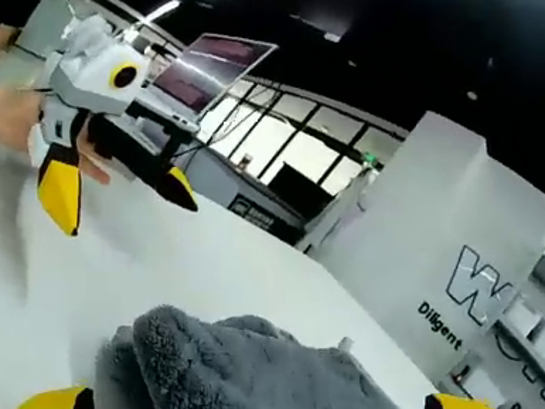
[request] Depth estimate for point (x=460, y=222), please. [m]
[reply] 2.4m.
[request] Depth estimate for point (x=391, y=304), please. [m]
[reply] 2.4m.
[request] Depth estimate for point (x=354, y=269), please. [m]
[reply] 2.7m.
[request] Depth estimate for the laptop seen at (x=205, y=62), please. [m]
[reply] 0.7m.
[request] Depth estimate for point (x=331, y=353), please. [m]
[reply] 0.2m.
